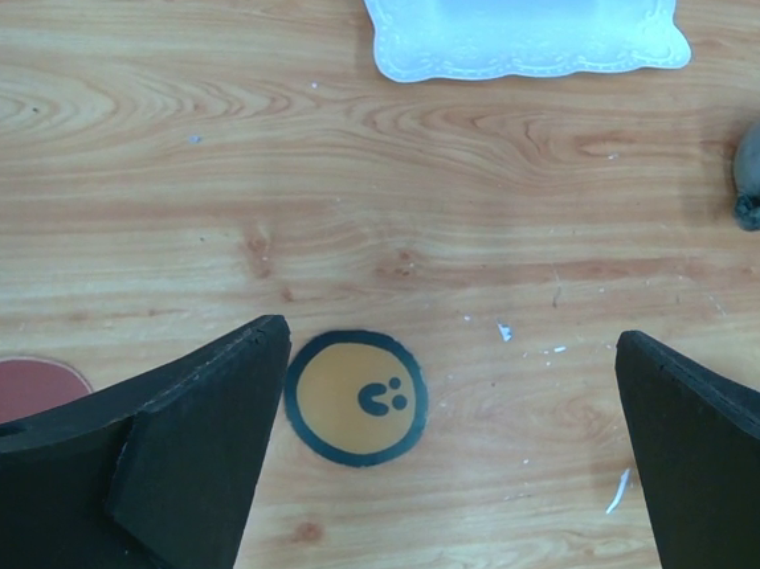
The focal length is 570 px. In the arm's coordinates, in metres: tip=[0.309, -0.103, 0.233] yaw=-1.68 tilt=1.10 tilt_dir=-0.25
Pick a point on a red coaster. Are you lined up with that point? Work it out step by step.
Red coaster: at (12, 387)
Where the gripper would land if lowered straight down: (358, 365)
Offset right in the picture ≈ -0.186 m
Offset up in the picture ≈ -0.018 m
Picture right, in the arm's axes = (cos(yaw), sin(yaw)) = (cos(-1.68), sin(-1.68)) = (-0.109, -0.994)
Picture up, in the arm's axes = (-sin(yaw), cos(yaw)) = (0.994, -0.109)
Move = offset right * picture right + offset up * picture up = -0.186 * (-0.109, -0.994) + (-0.018) * (0.994, -0.109) = (0.002, 0.187) m
Target = tip + move = (0.309, -0.103) + (0.002, 0.187) = (0.311, 0.084) m
Length of the move = sqrt(0.002^2 + 0.187^2) = 0.187 m
Lined up (within 0.02 m)? 0.187 >= 0.02, so no
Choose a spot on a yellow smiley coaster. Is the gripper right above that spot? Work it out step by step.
Yellow smiley coaster: at (355, 392)
Where the gripper would land if lowered straight down: (358, 365)
Offset right in the picture ≈ -0.001 m
Offset up in the picture ≈ -0.016 m
Picture right, in the arm's axes = (cos(yaw), sin(yaw)) = (cos(-1.68), sin(-1.68)) = (-0.109, -0.994)
Picture up, in the arm's axes = (-sin(yaw), cos(yaw)) = (0.994, -0.109)
Move = offset right * picture right + offset up * picture up = -0.001 * (-0.109, -0.994) + (-0.016) * (0.994, -0.109) = (-0.016, 0.003) m
Target = tip + move = (0.309, -0.103) + (-0.016, 0.003) = (0.293, -0.100) m
Length of the move = sqrt((-0.016)^2 + 0.003^2) = 0.016 m
Lined up (within 0.02 m)? 0.016 < 0.02, so yes
